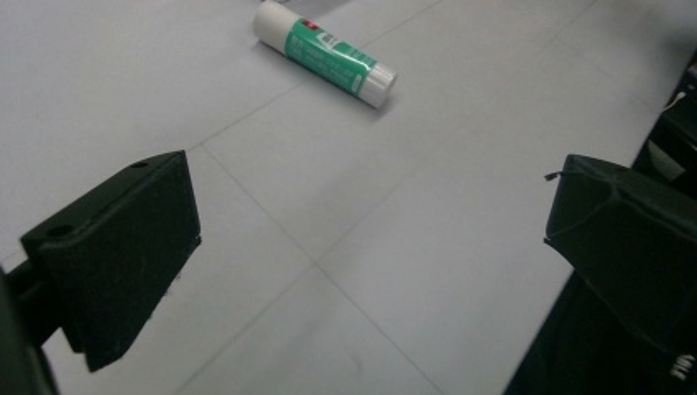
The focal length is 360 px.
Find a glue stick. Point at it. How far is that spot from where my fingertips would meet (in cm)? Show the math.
Where the fingertips would meet: at (364, 182), depth ≈ 10.8 cm
Glue stick: at (288, 33), depth ≈ 22.2 cm
Ahead = object depth − fingertip depth = 22.2 − 10.8 = 11.4 cm
Right of the fingertips ≈ -4.2 cm
Down from the fingertips ≈ -9.8 cm
Straight-line distance = √(ahead² + right² + down²) = √(11.4² + (-4.2)² + (-9.8)²) = 15.6 cm
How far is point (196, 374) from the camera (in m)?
0.15
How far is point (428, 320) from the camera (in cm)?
18.0
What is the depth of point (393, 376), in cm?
16.4
